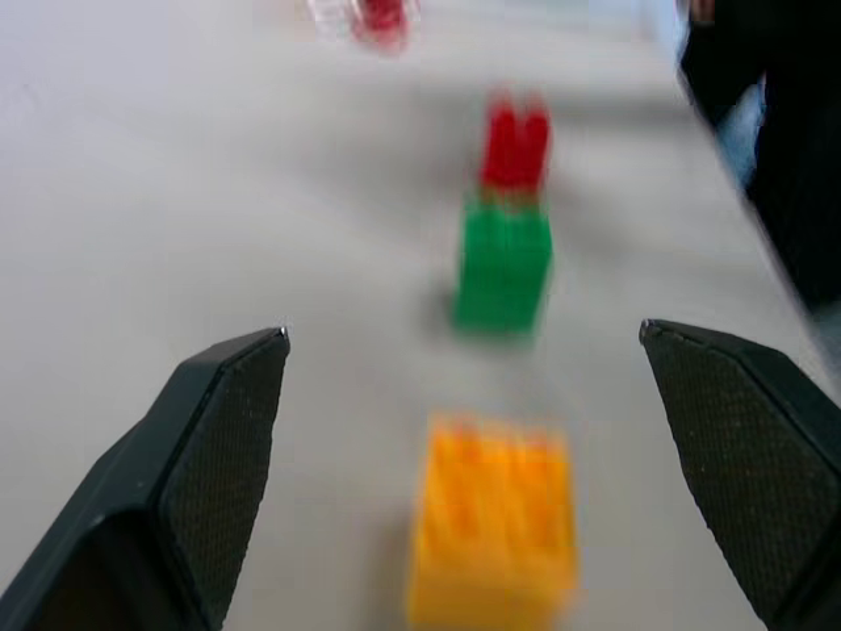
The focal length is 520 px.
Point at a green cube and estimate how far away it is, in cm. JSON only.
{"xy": [505, 262], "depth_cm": 17.4}
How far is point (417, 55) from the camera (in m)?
0.414
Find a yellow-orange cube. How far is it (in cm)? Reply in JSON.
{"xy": [493, 526], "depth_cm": 10.6}
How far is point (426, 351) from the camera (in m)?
0.185
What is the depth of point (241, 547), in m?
0.074
